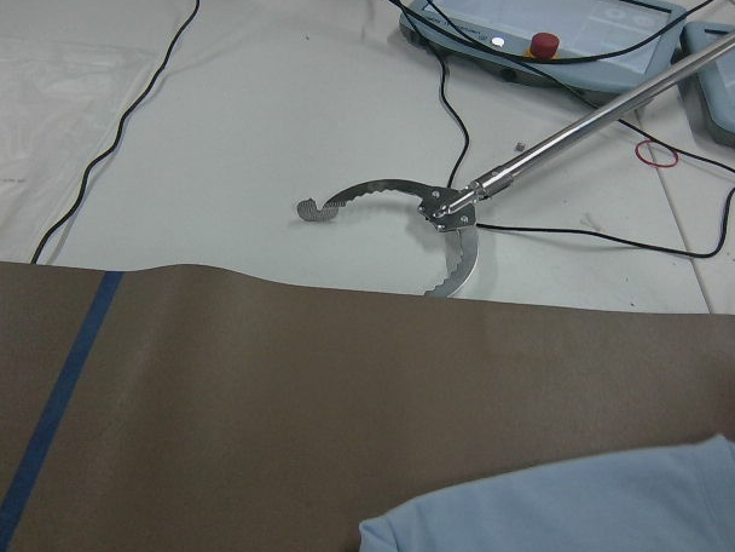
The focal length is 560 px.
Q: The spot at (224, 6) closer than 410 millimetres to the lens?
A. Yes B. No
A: B
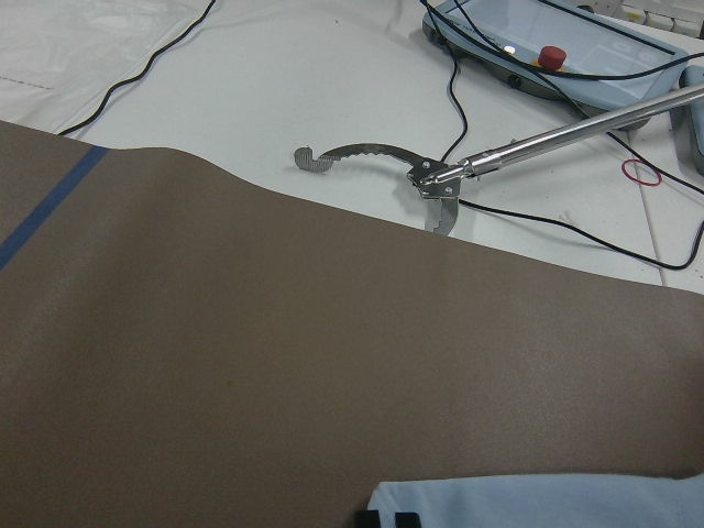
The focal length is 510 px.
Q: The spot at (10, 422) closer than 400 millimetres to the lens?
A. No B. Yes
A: B
